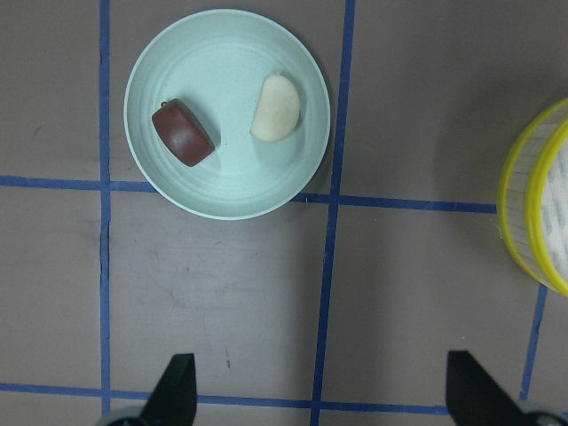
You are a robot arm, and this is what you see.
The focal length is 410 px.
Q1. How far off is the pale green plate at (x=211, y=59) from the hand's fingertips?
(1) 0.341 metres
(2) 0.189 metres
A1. 1

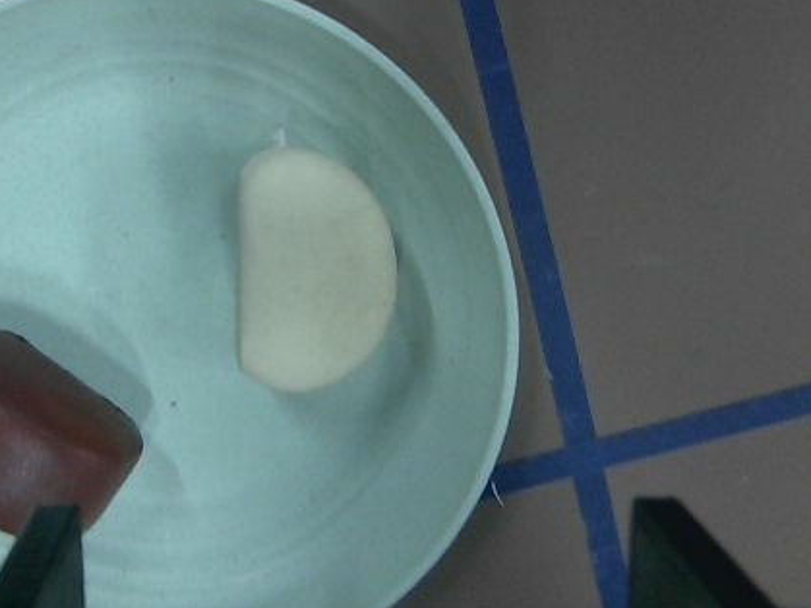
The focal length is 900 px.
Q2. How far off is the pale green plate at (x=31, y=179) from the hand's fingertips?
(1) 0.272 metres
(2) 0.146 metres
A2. 2

